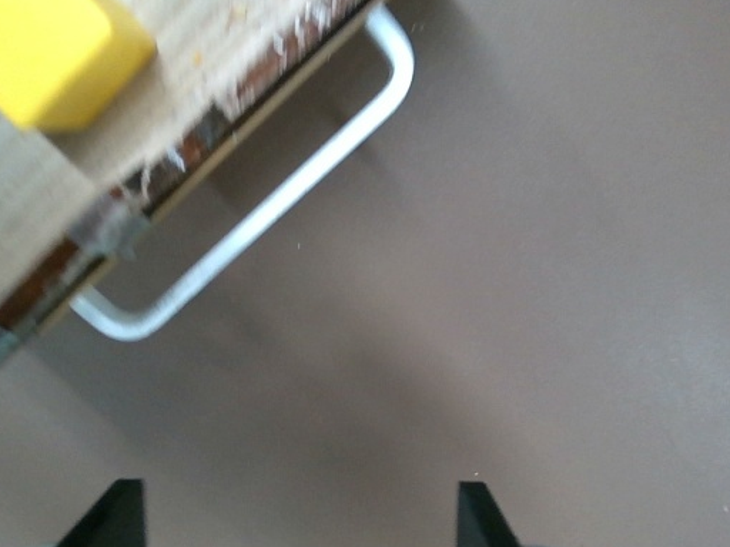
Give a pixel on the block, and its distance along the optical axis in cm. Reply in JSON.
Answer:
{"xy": [17, 29], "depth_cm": 17.4}

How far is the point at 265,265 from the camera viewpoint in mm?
363

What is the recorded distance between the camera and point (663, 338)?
15.01 inches

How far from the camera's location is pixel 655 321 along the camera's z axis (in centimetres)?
37.8

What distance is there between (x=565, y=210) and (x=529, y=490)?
206 mm

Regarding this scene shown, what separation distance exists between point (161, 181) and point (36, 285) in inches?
2.18

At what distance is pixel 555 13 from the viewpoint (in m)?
0.333

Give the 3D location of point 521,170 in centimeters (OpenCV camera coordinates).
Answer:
(9.7, -6.4, 35.3)

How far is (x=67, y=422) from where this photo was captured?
38.5 centimetres

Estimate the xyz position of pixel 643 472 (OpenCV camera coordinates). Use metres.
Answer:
(0.203, 0.145, 0.405)

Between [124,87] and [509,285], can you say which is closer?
[124,87]

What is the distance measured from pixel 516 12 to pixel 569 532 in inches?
14.34

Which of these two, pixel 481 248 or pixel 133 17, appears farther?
pixel 481 248

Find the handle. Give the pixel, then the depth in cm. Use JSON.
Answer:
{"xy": [268, 211], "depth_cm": 23.3}

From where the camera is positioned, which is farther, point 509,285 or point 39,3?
point 509,285

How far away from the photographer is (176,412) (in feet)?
1.266

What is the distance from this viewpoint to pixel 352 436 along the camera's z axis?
39.3cm

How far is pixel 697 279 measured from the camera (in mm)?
373

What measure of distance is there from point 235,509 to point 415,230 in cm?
24.7
